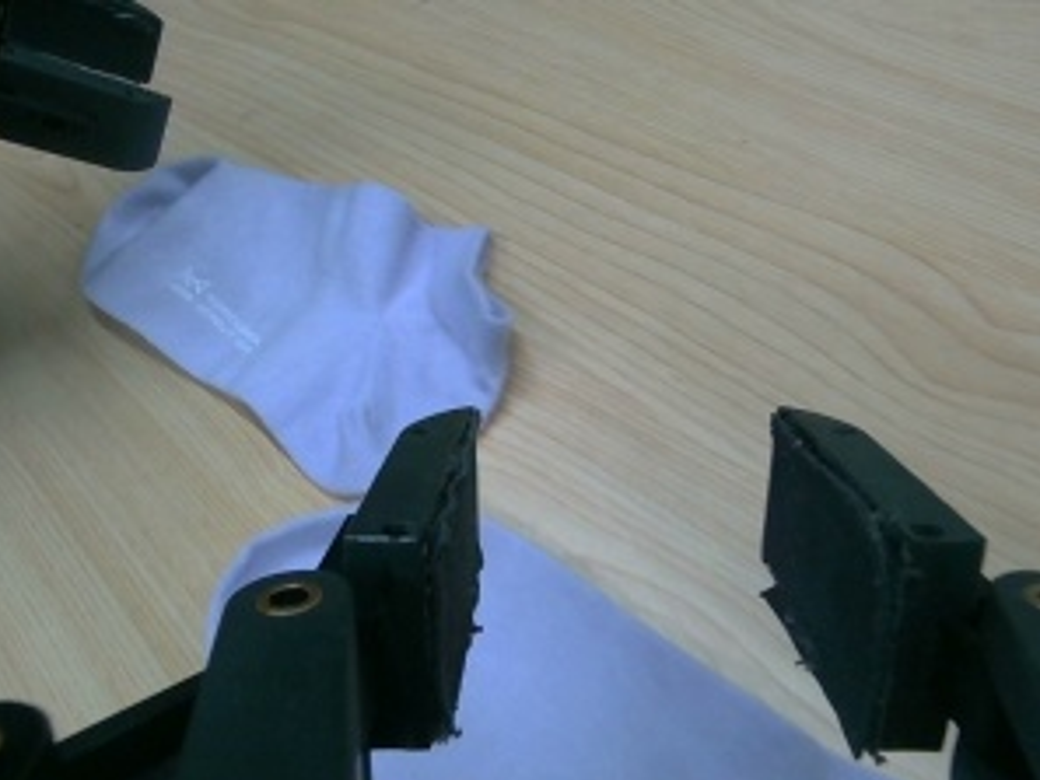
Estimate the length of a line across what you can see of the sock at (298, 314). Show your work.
Actual span ≈ 8.1 cm
Edge pixels: (232, 397), (397, 193)
Apparent span = sqrt((397 - 232)^2 + (397 - 193)^2) = 262 px
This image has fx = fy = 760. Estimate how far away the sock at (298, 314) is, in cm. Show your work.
Depth = focal length * actual span / apparent span = 760 * 8.1 / 262 = 23.5 cm
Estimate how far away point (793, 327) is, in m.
0.20
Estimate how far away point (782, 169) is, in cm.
23.9
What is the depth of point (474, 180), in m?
0.26
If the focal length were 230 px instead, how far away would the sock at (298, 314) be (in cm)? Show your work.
Depth = focal length * actual span / apparent span = 230 * 8.1 / 262 = 7.1 cm
